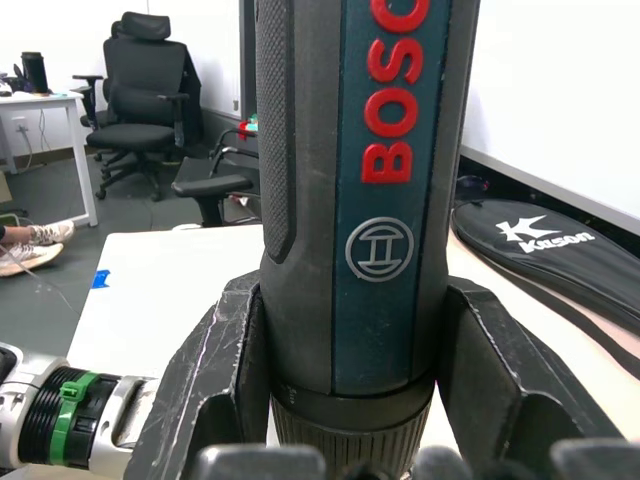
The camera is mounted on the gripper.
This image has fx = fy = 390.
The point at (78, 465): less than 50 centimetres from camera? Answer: yes
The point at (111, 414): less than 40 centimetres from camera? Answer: yes
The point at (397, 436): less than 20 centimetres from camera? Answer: yes
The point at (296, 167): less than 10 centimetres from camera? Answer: yes
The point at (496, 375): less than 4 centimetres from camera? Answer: no
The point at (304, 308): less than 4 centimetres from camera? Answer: no
